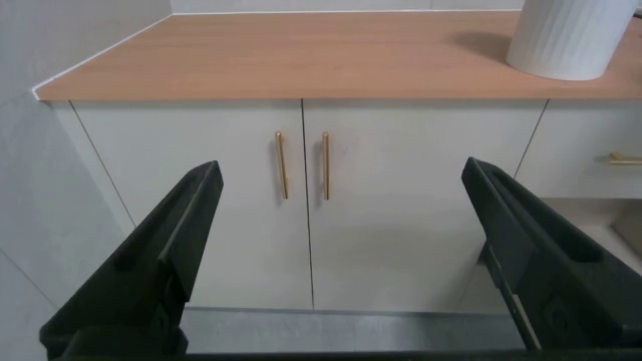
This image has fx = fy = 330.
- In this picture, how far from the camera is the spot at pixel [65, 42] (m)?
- ~0.532 m
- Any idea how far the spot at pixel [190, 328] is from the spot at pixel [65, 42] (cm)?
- ~77.8 cm
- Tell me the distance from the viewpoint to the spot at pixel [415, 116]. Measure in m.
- ~0.493 m
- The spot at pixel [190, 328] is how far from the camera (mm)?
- ~953 mm
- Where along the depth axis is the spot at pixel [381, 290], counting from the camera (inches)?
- ~31.8 in
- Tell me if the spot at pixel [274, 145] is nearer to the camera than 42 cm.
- no
